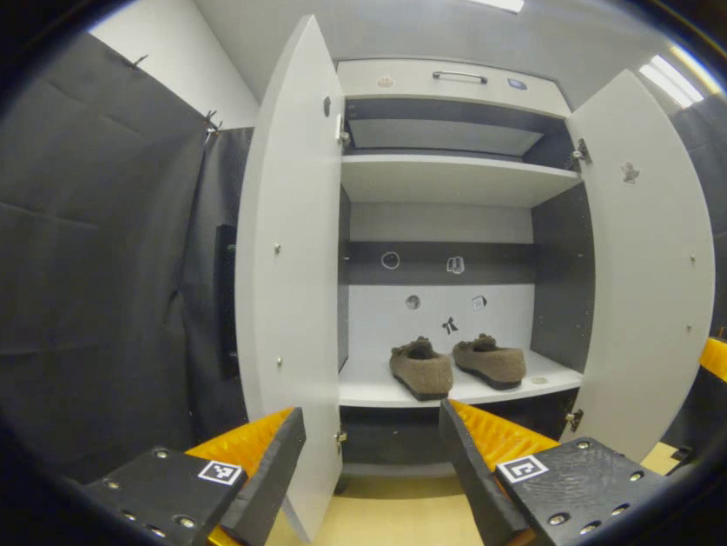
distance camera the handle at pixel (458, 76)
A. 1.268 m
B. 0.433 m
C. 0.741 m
B
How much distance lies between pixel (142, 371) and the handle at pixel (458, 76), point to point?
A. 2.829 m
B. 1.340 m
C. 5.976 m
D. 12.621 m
B
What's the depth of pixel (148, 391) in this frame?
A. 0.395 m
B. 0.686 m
B
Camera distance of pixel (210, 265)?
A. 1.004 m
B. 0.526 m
A
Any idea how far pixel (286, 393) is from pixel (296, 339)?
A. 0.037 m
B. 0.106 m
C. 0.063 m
C
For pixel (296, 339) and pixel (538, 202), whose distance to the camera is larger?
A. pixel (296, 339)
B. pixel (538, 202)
B
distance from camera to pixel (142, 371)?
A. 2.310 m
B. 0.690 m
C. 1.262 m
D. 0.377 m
B
